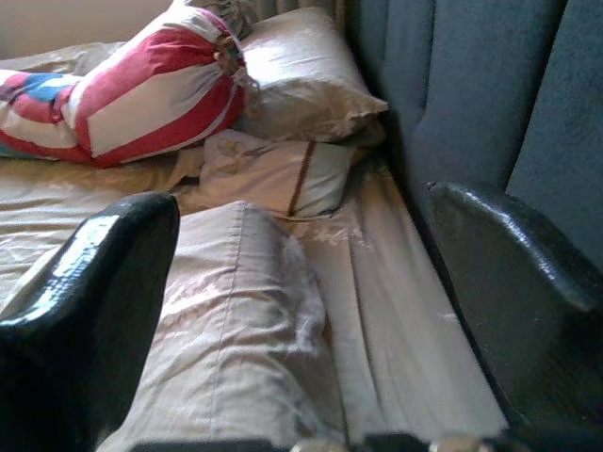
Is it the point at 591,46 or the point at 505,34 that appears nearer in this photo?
the point at 591,46

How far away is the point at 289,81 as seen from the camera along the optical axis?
0.697 metres

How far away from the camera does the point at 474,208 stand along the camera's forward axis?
0.082 metres

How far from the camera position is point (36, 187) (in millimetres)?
814

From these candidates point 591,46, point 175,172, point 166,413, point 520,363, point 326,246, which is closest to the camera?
point 520,363

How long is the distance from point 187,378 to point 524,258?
0.319 meters

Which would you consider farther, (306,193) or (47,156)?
(47,156)

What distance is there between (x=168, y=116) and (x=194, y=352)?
43.8 cm

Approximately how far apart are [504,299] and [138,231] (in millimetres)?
72

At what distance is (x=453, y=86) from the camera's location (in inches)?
18.26

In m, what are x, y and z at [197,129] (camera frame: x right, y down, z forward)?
(-0.179, -0.162, 0.656)

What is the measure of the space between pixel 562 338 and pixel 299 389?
0.305 metres

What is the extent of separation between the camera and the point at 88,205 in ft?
2.465

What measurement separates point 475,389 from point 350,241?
0.272m

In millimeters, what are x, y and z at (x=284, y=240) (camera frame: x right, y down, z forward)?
(-23, 23, 518)

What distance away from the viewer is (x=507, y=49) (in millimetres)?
346

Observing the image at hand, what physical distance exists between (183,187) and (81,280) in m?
0.721

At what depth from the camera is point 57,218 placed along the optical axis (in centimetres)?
72.9

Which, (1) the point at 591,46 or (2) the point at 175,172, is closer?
(1) the point at 591,46

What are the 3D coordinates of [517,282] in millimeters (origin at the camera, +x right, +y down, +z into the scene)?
(40, 11, 69)

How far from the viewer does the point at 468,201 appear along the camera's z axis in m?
0.085

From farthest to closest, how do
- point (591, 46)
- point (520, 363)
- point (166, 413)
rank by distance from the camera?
point (166, 413) → point (591, 46) → point (520, 363)

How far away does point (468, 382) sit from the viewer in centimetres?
43.5
